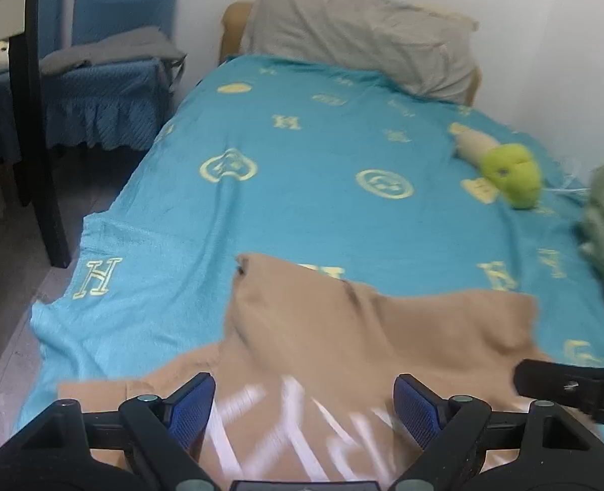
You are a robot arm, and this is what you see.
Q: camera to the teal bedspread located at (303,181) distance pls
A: Around 45.5 centimeters
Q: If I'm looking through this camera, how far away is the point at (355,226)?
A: Around 39.6 centimeters
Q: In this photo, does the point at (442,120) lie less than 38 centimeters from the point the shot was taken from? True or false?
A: False
